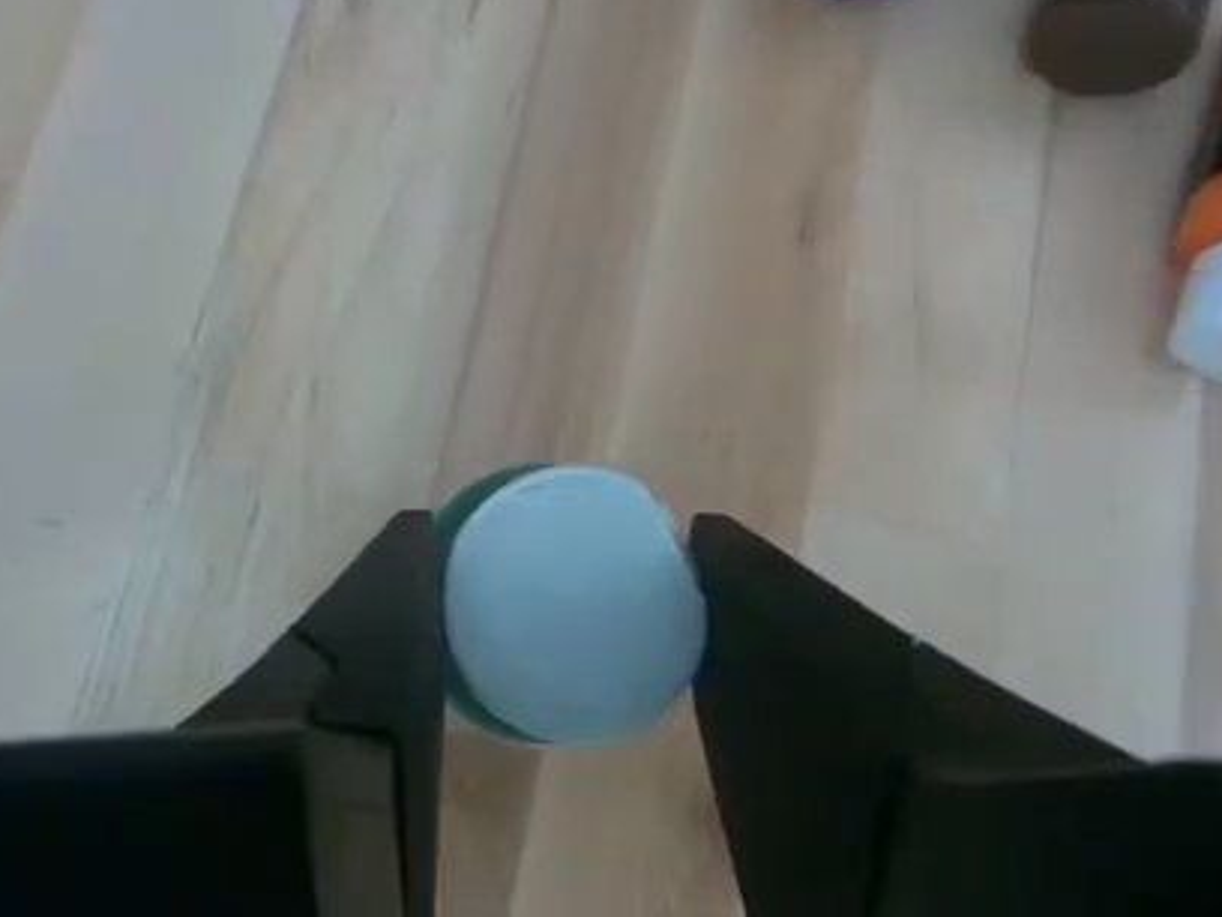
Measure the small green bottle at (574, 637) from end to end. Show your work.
Actual span ≈ 2.7 cm
Endpoints: (559, 465), (585, 745)
Span in pixels = √((585 − 559)² + (745 − 465)²) = 281 px
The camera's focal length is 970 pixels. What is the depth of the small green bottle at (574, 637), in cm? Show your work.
Distance from the camera = focal length × actual span / span in pixels = 970 × 2.7 / 281 = 9.3 cm
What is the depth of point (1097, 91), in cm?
22.8
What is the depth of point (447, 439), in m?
0.199
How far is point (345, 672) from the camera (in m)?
0.068
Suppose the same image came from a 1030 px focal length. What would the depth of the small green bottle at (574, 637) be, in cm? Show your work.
Distance from the camera = focal length × actual span / span in pixels = 1030 × 2.7 / 281 = 9.9 cm
